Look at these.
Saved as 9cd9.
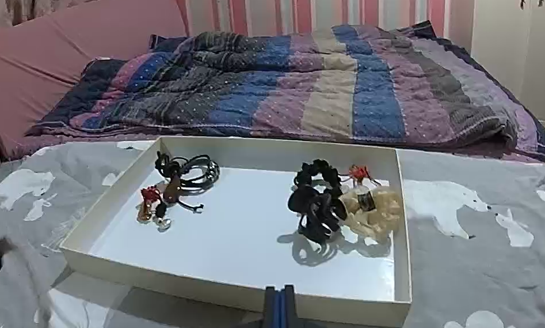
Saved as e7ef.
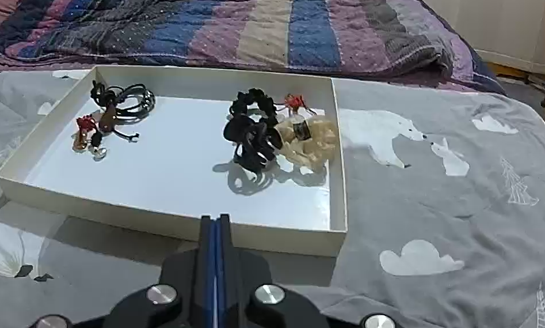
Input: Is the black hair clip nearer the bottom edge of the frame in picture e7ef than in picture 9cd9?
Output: no
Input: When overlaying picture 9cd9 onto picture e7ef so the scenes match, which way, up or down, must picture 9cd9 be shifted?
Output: up
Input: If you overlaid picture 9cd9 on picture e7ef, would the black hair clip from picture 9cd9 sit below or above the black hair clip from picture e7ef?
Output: below
